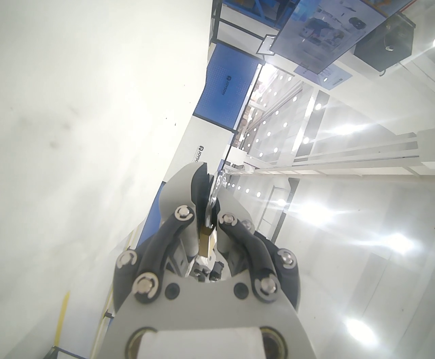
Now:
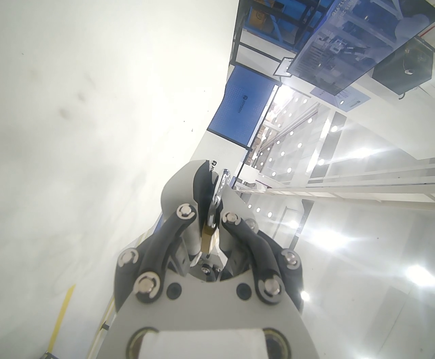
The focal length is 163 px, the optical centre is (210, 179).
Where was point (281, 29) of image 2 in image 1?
[262, 4]
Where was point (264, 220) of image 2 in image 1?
[254, 199]
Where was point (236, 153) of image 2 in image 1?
[223, 136]
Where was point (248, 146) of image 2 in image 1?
[234, 129]
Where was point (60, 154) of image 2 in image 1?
[54, 179]
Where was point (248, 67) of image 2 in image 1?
[230, 44]
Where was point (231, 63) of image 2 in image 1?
[212, 41]
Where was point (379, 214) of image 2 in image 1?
[360, 188]
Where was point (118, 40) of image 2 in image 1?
[94, 66]
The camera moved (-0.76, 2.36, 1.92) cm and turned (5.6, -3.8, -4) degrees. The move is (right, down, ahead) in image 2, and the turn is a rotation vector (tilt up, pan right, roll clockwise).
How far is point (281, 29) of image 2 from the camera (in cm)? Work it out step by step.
Same point in image 1: (262, 4)
Lens distortion: too large to triangulate
Depth by eye ≈ 228.4 cm
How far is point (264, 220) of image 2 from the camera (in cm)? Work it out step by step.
Same point in image 1: (254, 199)
Lens distortion: small
Corrected for the turn = (254, 199) rotated by (-5.6, 3.8, 4) degrees = (265, 220)
Parallax in x = 265 − 264 = 1 px, too small to triangulate
Depth by eye ≈ 772.0 cm
